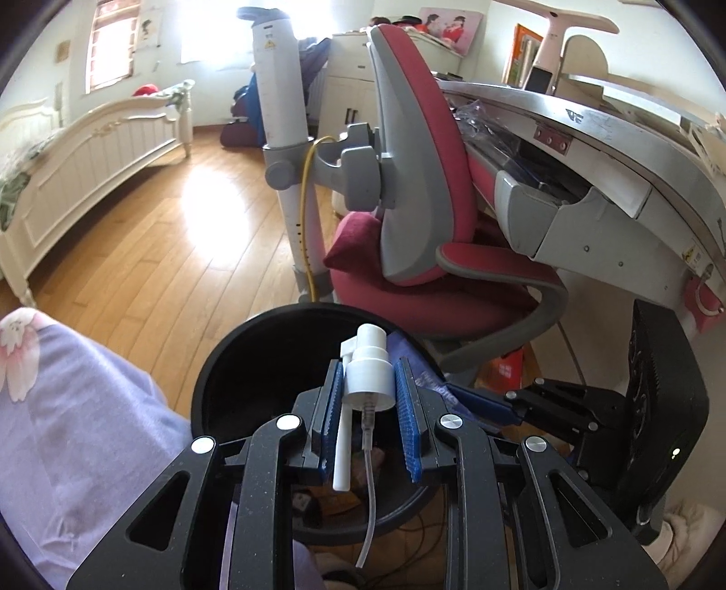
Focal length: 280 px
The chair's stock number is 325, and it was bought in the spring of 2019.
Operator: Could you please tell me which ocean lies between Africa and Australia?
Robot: The Indian Ocean lies between Africa and Australia.
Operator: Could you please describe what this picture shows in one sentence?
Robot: A black gripper with blue pads holds a white spray or pump top with a clear tube over a round black bin, in a bright room with a red and grey chair, a desk and a bed.
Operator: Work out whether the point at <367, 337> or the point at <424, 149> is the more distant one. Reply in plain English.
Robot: Checking the point at <367, 337> against the point at <424, 149>, the farther from the camera turns out to be the point at <424, 149>.
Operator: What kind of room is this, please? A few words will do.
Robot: A bedroom with a wooden floor
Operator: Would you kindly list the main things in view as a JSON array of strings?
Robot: ["gripper", "white spray or pump top with a clear tube", "black bin", "red and grey chair", "desk", "white bed", "white pole", "yellow cable", "purple fabric with a flower pattern", "white cabinet", "window"]
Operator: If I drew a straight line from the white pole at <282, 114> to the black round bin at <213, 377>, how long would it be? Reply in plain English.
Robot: Going straight from the white pole at <282, 114> to the black round bin at <213, 377> covers 15.4 in.
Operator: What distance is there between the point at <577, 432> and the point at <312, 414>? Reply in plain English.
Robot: Straight-line distance, the point at <577, 432> to the point at <312, 414>: 6.1 in.
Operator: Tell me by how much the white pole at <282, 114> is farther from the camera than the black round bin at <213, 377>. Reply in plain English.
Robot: The depth gap between the black round bin at <213, 377> and the farther white pole at <282, 114> is 4.2 in.
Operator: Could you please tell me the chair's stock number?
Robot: The chair's stock number is 325.
